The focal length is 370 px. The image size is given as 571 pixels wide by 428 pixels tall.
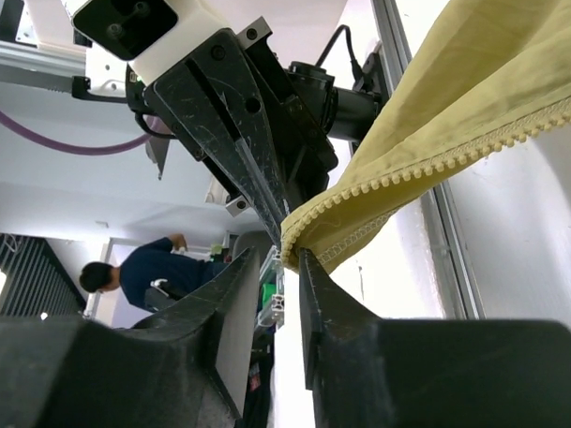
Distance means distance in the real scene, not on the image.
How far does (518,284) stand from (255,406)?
0.889m

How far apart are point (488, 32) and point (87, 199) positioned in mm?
2700

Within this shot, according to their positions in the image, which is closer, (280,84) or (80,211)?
(280,84)

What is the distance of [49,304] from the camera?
11.076 feet

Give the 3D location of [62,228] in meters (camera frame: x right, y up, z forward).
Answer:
(-1.677, -0.106, 2.774)

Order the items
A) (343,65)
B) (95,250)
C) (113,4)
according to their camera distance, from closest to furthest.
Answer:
(113,4)
(343,65)
(95,250)

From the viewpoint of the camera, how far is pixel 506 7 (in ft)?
0.554

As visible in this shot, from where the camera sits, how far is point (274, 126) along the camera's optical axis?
0.686 ft

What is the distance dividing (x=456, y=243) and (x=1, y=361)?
319 mm

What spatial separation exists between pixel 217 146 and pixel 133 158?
7.538 ft

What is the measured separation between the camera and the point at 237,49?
7.31 inches

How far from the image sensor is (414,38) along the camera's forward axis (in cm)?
40.8

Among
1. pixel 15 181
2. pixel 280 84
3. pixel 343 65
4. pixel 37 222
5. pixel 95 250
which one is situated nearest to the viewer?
pixel 280 84

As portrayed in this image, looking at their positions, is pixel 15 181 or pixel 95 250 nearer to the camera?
pixel 15 181

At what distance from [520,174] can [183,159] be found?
7.250 ft

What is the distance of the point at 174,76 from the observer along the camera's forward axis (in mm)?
189

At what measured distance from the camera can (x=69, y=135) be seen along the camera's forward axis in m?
2.192

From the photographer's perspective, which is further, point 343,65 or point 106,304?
point 106,304

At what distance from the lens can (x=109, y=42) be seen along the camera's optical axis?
0.193 m

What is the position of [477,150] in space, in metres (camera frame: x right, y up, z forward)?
(0.068, 0.023, 0.128)

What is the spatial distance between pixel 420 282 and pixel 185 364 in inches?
11.95

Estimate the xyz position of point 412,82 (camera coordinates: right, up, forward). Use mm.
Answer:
(60, 62, 172)

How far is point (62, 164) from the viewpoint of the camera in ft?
7.514
